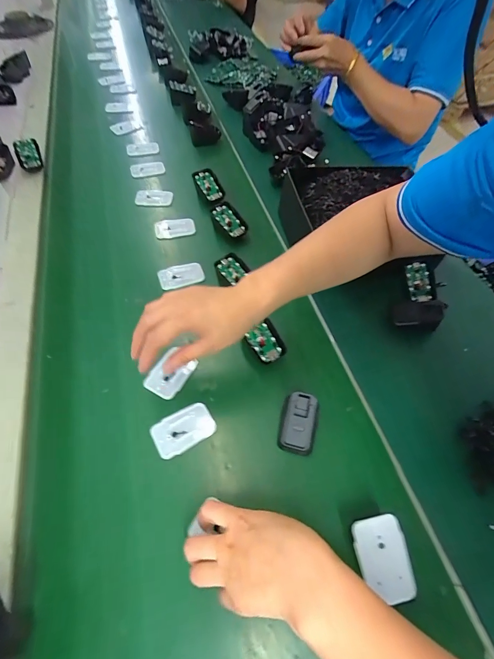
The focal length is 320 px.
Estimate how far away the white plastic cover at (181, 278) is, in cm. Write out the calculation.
Edges: (159, 281), (202, 270)
Actual span ≈ 7.3 cm
Span in pixels = sqrt((202 - 159)^2 + (281 - 270)^2) = 44 px
Distance from the camera = focal length * actual span / span in pixels = 320 * 7.3 / 44 = 53.1 cm
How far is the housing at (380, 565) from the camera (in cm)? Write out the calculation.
Edges: (372, 517), (395, 605)
Actual span ≈ 8.4 cm
Span in pixels = sqrt((395 - 372)^2 + (605 - 517)^2) = 91 px
Distance from the camera = focal length * actual span / span in pixels = 320 * 8.4 / 91 = 29.5 cm
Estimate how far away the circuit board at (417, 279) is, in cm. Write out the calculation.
Edges: (415, 262), (422, 302)
Actual span ≈ 6.3 cm
Span in pixels = sqrt((422 - 415)^2 + (302 - 262)^2) = 41 px
Distance from the camera = focal length * actual span / span in pixels = 320 * 6.3 / 41 = 49.2 cm
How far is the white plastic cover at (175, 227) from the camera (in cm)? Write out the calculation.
Edges: (154, 231), (195, 226)
Actual span ≈ 7.5 cm
Span in pixels = sqrt((195 - 154)^2 + (231 - 226)^2) = 41 px
Distance from the camera = focal length * actual span / span in pixels = 320 * 7.5 / 41 = 58.5 cm
